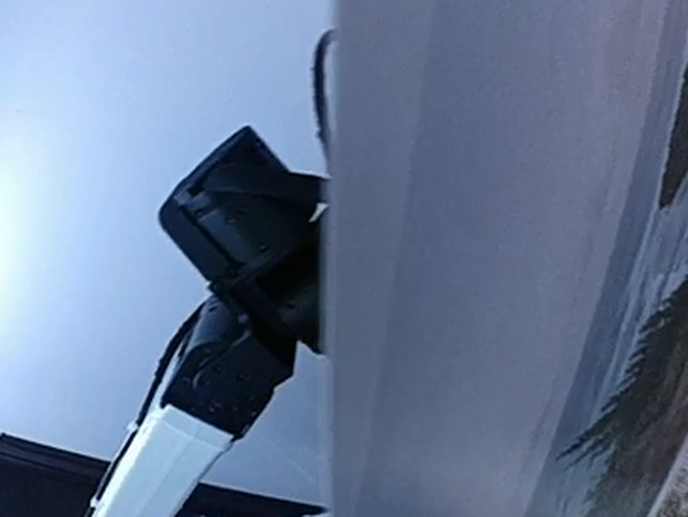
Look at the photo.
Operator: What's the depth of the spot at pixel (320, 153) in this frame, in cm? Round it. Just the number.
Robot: 56
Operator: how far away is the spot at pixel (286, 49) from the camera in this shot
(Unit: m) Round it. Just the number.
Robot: 0.52
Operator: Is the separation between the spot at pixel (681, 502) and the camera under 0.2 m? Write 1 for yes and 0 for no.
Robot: 0
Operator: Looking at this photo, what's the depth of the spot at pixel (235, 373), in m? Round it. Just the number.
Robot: 0.36
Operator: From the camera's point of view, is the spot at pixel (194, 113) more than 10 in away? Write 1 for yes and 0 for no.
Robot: 1
